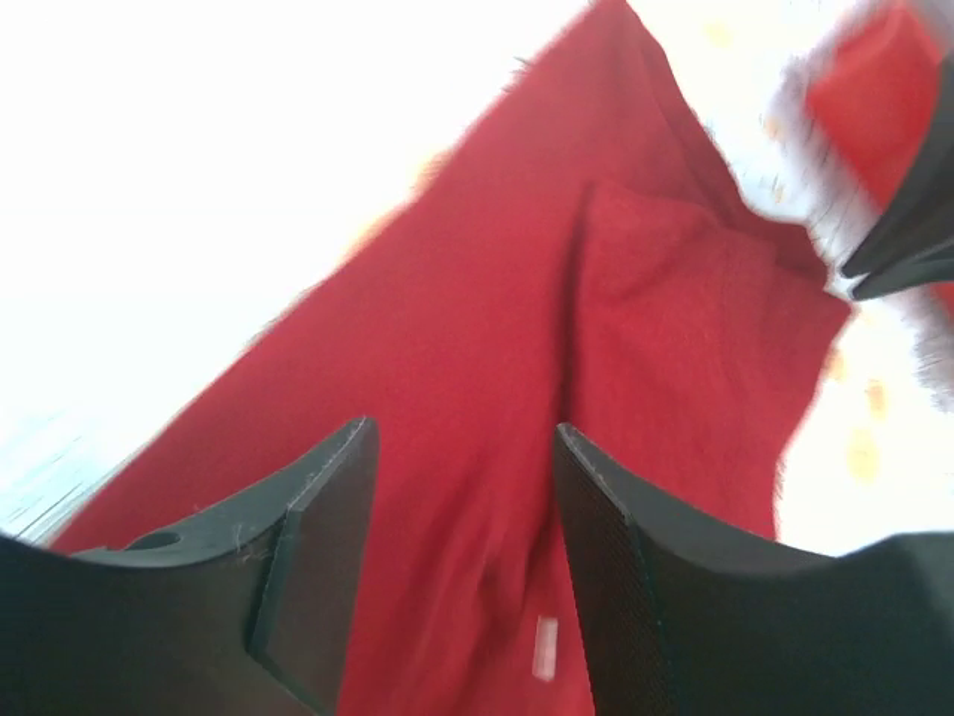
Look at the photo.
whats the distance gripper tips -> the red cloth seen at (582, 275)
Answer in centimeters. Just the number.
14.1
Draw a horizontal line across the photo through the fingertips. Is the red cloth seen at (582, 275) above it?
yes
